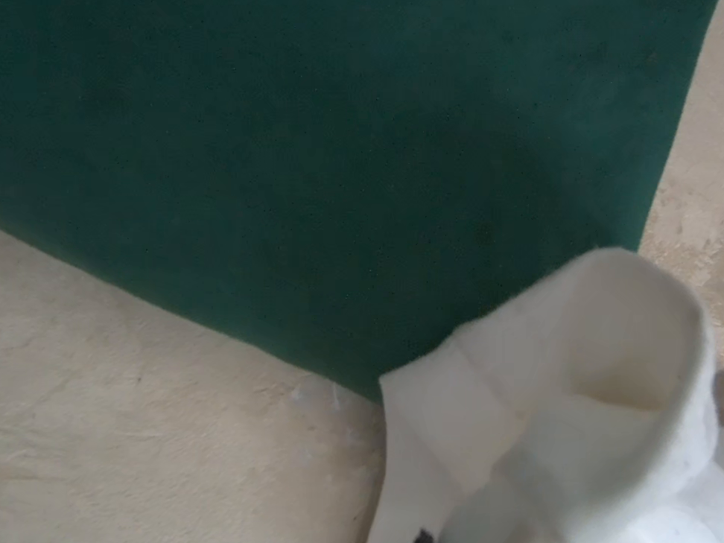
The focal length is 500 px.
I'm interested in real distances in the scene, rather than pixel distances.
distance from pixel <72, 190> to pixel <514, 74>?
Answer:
0.131 metres
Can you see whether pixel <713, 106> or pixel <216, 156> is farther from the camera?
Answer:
Pixel <713, 106>
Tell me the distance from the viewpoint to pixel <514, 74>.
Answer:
0.161 metres
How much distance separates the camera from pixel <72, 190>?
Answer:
0.138 metres
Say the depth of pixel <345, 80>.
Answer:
0.154 metres
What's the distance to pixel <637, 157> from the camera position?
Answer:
0.163 metres
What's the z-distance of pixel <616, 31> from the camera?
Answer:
0.165 metres
